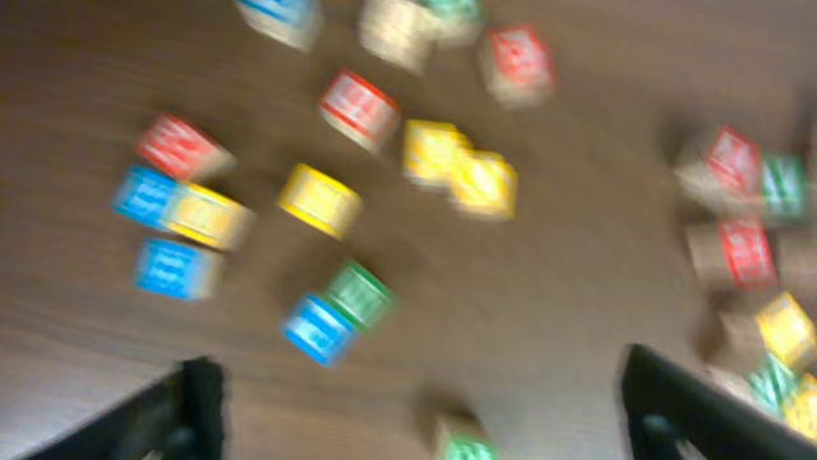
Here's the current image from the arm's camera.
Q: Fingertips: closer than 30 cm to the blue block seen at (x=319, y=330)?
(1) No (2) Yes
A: 2
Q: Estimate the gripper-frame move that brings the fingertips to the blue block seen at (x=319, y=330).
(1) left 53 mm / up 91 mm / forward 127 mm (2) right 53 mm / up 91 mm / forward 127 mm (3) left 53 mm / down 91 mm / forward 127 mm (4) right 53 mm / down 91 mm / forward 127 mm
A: 3
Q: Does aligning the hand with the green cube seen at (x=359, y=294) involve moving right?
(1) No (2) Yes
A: 1
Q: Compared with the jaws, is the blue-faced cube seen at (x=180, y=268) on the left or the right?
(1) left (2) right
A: 1
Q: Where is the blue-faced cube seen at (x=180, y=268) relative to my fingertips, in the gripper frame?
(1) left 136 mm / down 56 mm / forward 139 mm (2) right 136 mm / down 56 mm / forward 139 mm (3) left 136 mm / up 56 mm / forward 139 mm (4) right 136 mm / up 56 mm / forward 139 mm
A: 1
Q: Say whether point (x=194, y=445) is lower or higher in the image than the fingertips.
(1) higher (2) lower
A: 2
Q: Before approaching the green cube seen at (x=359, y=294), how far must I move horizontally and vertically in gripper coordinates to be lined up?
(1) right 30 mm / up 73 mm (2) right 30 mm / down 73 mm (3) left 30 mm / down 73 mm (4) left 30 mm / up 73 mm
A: 3
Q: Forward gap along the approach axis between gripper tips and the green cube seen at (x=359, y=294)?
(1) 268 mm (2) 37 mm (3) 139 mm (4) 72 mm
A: 3
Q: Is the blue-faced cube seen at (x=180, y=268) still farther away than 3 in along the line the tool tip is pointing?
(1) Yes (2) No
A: 1
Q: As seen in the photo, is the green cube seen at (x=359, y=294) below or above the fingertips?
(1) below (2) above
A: 2
